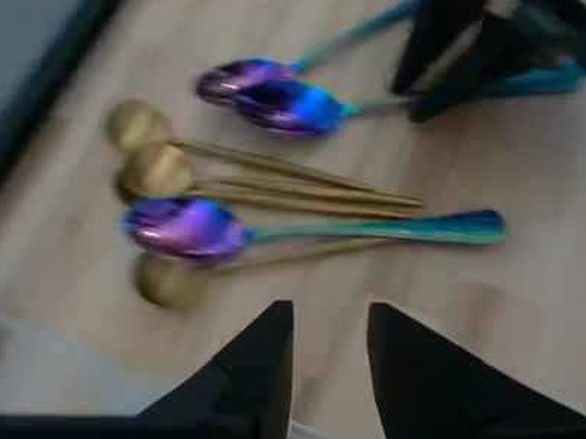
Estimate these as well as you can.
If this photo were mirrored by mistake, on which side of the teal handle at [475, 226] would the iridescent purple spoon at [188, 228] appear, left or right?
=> Right
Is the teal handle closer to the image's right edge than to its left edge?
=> Yes
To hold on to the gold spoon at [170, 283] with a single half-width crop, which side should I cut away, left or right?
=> Right
